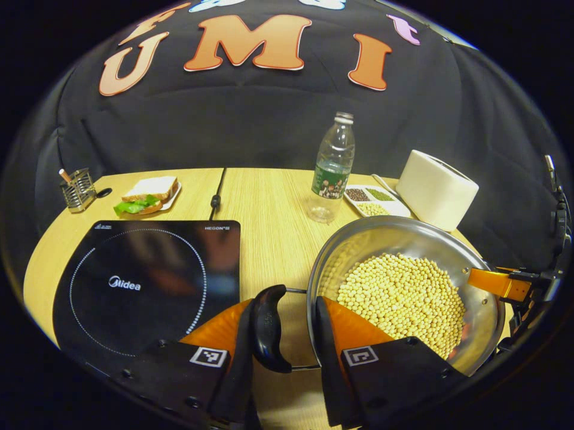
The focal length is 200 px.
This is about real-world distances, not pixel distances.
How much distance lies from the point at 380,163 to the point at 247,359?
2.500 ft

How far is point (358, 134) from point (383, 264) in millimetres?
551

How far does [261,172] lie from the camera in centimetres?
49.5

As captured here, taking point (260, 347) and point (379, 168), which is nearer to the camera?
point (260, 347)

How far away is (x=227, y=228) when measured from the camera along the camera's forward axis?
23.6cm

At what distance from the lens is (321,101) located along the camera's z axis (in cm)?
48.6

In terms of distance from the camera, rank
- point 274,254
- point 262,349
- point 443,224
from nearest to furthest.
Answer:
point 262,349, point 274,254, point 443,224

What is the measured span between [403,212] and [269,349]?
40.2 cm

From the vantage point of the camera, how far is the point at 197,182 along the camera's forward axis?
1.355 feet

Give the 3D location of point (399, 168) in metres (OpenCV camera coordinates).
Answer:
(0.464, -0.221, 0.671)

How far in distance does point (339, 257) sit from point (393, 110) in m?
0.68

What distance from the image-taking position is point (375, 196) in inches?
16.26

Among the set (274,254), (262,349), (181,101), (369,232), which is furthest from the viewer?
(181,101)

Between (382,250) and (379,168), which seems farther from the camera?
(379,168)

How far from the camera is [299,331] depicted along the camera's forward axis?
0.527ft

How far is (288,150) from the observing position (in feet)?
1.91

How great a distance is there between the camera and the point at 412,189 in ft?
1.26

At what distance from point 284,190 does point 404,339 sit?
1.278 feet

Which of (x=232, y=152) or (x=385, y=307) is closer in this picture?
(x=385, y=307)

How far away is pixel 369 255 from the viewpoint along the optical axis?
19.7 cm

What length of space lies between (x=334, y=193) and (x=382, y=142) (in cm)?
49.7

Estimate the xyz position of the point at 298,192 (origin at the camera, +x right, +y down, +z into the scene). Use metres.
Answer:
(0.025, -0.058, 0.422)

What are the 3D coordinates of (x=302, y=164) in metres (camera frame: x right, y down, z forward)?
(0.053, -0.192, 0.619)
